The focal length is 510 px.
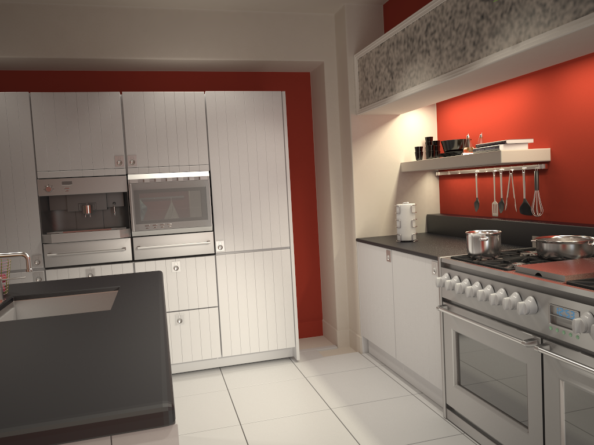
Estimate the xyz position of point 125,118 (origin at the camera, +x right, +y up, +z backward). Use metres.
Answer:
(-1.30, 0.76, -3.89)

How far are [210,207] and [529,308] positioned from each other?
250 cm

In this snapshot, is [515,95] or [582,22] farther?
[515,95]

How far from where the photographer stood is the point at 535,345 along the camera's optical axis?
92.8 inches

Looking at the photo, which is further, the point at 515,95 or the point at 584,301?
the point at 515,95

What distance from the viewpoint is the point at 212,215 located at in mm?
4247

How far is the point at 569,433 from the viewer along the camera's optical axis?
222 centimetres

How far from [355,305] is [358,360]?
0.49 m

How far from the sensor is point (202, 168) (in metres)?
4.05

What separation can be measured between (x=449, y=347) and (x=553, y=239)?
88cm

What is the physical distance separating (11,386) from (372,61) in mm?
3493

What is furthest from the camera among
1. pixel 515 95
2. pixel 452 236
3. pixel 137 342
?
pixel 452 236

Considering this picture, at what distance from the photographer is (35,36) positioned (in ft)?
13.0

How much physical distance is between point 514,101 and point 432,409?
219 centimetres

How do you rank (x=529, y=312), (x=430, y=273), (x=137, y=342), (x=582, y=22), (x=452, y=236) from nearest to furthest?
(x=137, y=342) < (x=582, y=22) < (x=529, y=312) < (x=430, y=273) < (x=452, y=236)

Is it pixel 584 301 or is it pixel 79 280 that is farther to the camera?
pixel 79 280

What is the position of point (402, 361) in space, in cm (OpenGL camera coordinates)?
(77, -104, -375)

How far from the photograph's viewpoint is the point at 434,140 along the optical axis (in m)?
4.62

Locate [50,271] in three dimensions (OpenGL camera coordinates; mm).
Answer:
(-1822, -384, -3798)

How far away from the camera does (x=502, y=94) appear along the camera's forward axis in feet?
12.3

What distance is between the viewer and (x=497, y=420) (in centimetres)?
269

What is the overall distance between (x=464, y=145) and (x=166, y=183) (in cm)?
231

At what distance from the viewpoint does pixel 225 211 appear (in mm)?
4120
